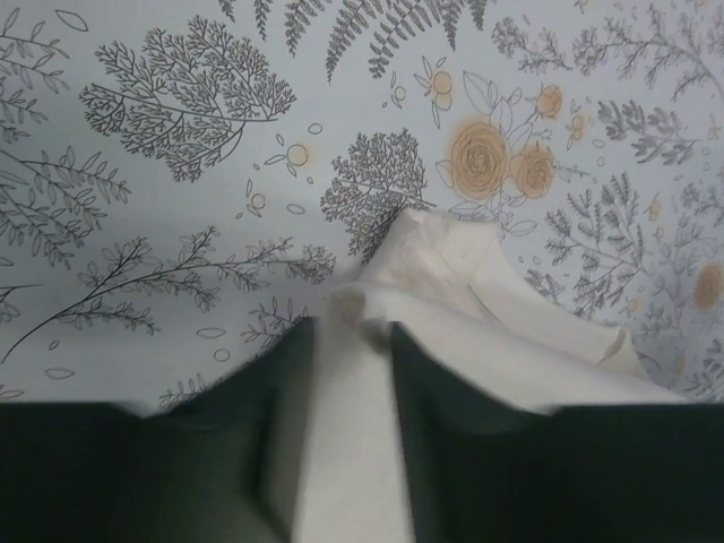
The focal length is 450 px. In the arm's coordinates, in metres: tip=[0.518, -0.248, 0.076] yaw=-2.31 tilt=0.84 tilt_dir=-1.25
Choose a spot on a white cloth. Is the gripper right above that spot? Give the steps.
White cloth: pixel (441, 277)
Spot straight below the gripper: (292, 297)
Offset right in the image ~ 0.077 m
Offset up in the image ~ 0.004 m
Image right, in the arm's axes = (cos(yaw), sin(yaw)) = (cos(-2.31), sin(-2.31)) = (-0.674, -0.739)
Image up, in the arm's axes = (-sin(yaw), cos(yaw)) = (0.739, -0.674)
Move = offset right * image right + offset up * image up = 0.077 * (-0.674, -0.739) + 0.004 * (0.739, -0.674) = (-0.049, -0.060) m
Target = tip + move = (0.518, -0.248) + (-0.049, -0.060) = (0.469, -0.308) m
Length of the move = sqrt((-0.049)**2 + (-0.060)**2) = 0.077 m
Lined up (within 0.02 m)? 0.077 >= 0.02, so no
